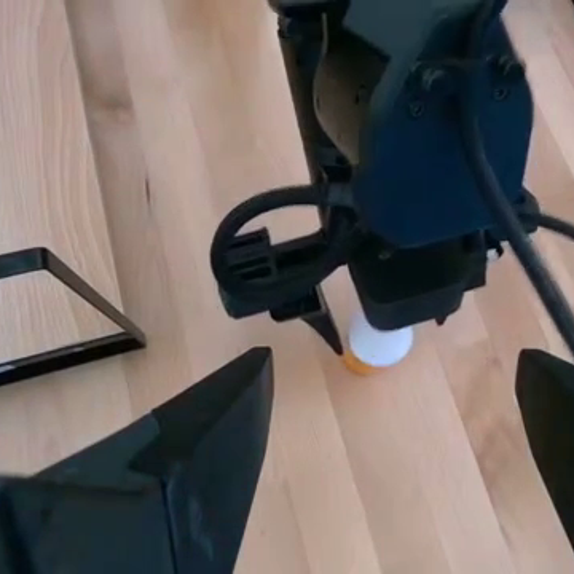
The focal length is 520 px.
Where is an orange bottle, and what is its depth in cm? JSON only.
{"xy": [377, 346], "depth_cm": 34.2}
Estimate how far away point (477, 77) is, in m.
0.151
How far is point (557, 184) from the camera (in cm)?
48.7
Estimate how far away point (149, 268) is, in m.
0.408
